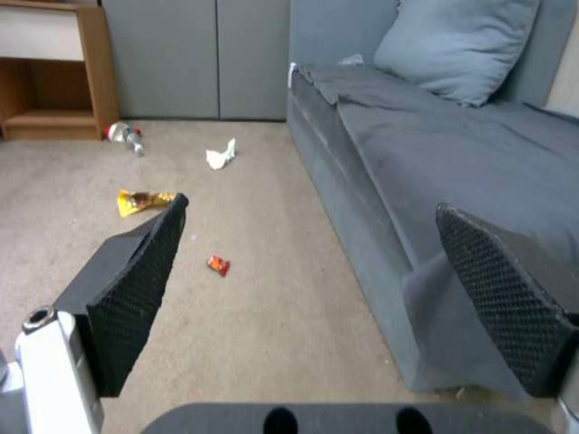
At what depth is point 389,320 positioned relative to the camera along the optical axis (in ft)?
1.90

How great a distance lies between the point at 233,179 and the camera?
1.14 m

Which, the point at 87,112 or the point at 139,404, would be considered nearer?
the point at 139,404

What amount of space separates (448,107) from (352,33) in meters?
0.79

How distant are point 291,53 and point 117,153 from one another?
922 mm

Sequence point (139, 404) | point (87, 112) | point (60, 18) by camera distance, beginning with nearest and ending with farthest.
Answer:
point (139, 404) → point (60, 18) → point (87, 112)

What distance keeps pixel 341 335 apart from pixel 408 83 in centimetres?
80.0

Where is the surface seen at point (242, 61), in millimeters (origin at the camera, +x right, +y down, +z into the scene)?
(-269, -658, 1645)

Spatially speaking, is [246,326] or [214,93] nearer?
[246,326]

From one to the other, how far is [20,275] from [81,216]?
0.23m

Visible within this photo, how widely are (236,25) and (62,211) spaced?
1.10 m

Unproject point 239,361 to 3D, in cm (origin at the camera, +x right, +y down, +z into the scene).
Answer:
(-9.7, 20.3, 55.2)

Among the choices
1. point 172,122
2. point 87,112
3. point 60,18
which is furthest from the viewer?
point 172,122

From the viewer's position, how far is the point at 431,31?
1.06 metres

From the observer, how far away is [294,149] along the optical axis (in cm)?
144.3

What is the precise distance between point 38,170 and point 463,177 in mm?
1384

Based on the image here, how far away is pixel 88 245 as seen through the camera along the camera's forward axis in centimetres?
79.3

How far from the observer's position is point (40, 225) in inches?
33.22

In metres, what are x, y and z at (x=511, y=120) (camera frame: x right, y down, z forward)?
(0.590, -0.194, 0.778)

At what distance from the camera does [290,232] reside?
0.89 m

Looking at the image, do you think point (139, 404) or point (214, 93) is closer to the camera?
point (139, 404)

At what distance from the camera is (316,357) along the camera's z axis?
0.57 meters

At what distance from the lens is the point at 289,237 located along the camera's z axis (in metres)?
0.87
